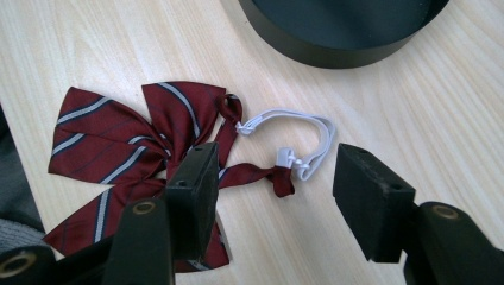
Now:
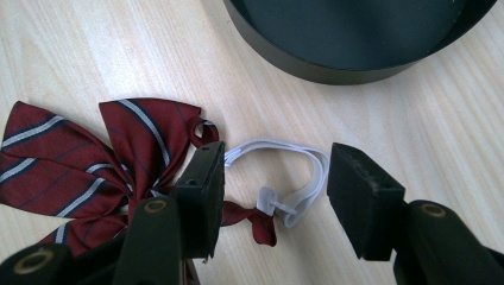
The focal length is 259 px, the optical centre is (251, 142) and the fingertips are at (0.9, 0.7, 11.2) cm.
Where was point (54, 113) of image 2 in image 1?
[102, 95]
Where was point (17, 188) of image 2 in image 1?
[68, 159]
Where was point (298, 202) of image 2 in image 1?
[311, 159]
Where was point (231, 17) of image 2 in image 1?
[248, 18]
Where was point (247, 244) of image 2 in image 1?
[267, 199]
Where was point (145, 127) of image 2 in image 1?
[181, 103]
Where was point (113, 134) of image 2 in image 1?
[153, 110]
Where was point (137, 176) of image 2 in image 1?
[175, 141]
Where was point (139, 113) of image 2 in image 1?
[176, 92]
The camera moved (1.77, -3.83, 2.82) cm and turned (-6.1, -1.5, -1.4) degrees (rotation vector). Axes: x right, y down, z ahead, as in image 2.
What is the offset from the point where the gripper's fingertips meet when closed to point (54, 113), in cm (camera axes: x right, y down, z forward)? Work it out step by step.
Match in image 1: (102, 95)
Lens distortion: small
With the camera's turn undone = (102, 95) rotated by (6.1, 1.5, 1.4) degrees = (109, 63)
Disparity in x = 109 - 54 = 55 px
Pixels from centre = 109 - 251 = -142 px
Depth = (focal length * move right - pixels from centre * move ahead) / disparity = (259 * 1.77 - (-142) * 2.82) / 55 = (458.43 - (-400.44)) / 55 = 858.87 / 55 = 15.6 cm
Right of the camera = (x - centre x) * depth / focal length = (54 - 251) * 15.6 / 259 = -11.9 cm
Down from the camera = (y - centre y) * depth / focal length = (113 - 142) * 15.6 / 259 = -1.7 cm
From the fingertips = (right, down, depth) - fingertips = (-11.9, -1.7, 15.6) - (0.9, 0.7, 11.2) = (-12.8, -2.4, 4.4) cm
Would the fingertips close on that exact spot? no
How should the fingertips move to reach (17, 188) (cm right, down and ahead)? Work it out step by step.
Match in image 1: (68, 159)
Lens distortion: small
With the camera's turn undone = (68, 159) rotated by (6.1, 1.5, 1.4) degrees = (78, 127)
Disparity in x = 78 - 17 = 61 px
Pixels from centre = 78 - 251 = -173 px
Depth = (focal length * move right - pixels from centre * move ahead) / disparity = (259 * 1.77 - (-173) * 2.82) / 61 = (458.43 - (-487.86)) / 61 = 946.29 / 61 = 15.5 cm
Right of the camera: about -14.2 cm
Down from the camera: about 2.8 cm
From the fingertips = (right, down, depth) - fingertips = (-14.2, 2.8, 15.5) - (0.9, 0.7, 11.2) = (-15.1, 2.1, 4.3) cm
Would the fingertips close on that exact spot? no
